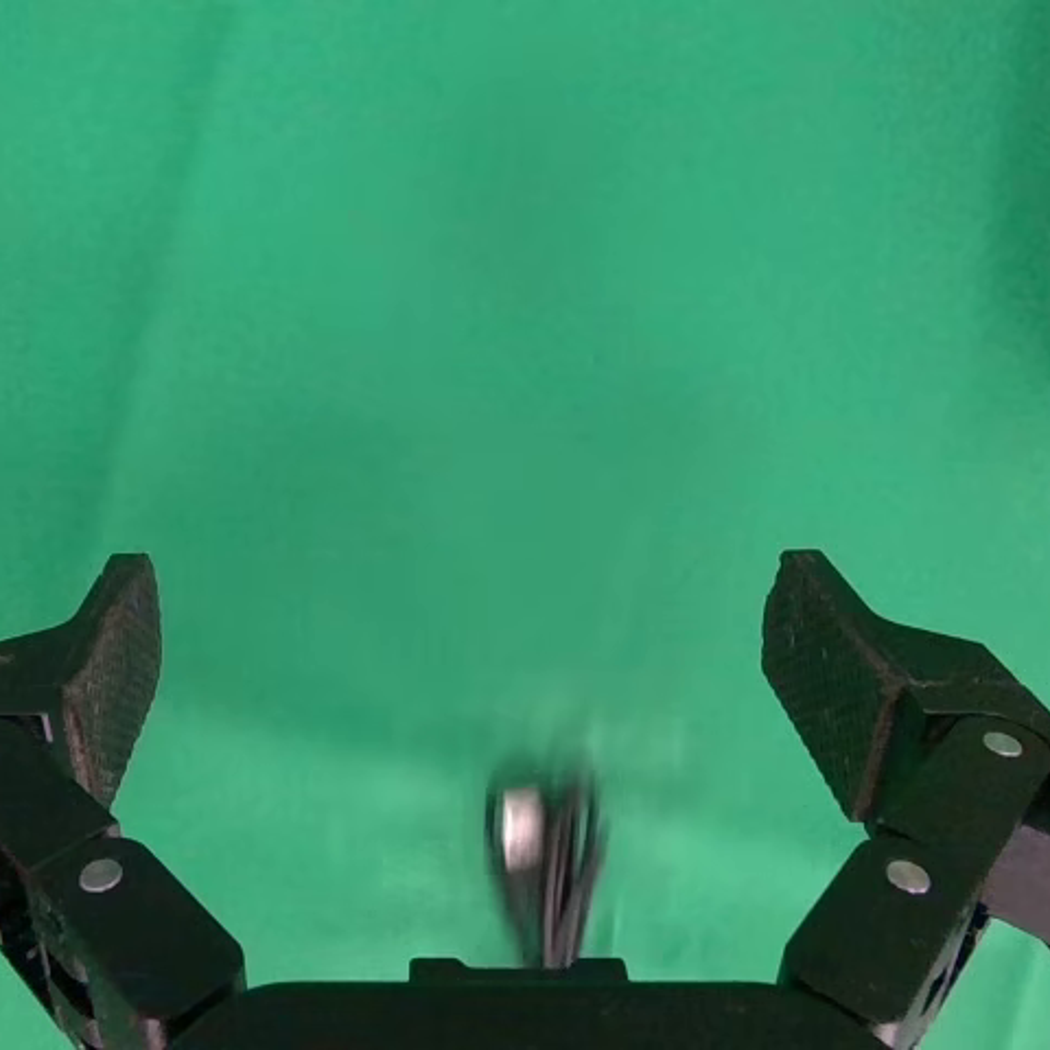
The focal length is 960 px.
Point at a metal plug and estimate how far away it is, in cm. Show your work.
Position in the image: (547, 841)
Edges: (496, 875), (599, 868)
Size in pixels = √((599 - 496)² + (875 - 868)²) = 103 px
Actual size ≈ 3.4 cm
Distance from the camera = focal length × actual size / size in pixels = 960 × 3.4 / 103 = 31.7 cm
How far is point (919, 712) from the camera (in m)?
0.11
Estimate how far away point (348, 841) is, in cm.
29.8
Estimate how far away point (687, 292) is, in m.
0.30
